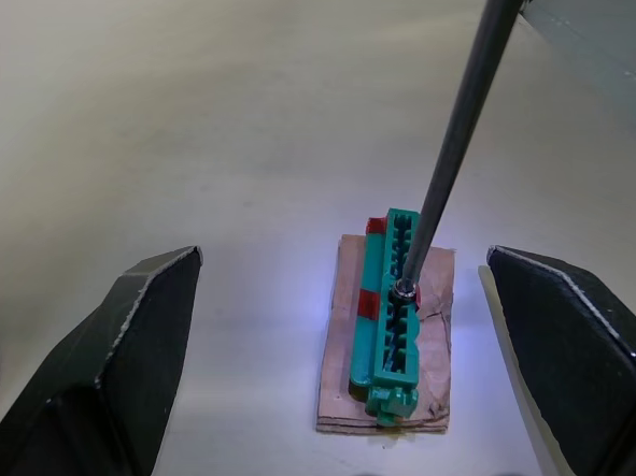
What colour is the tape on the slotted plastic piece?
The tape is red.
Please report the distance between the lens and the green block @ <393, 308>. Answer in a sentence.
Its depth is about 0.086 m.
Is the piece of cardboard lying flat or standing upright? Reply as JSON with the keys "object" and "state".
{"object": "cardboard", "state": "lying flat"}
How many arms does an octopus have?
An octopus has eight arms.
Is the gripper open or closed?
The gripper is open.
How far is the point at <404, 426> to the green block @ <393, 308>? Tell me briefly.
Best guess: 0.023 m.
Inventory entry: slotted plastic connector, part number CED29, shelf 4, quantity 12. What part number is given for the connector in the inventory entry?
The part number is CED29.
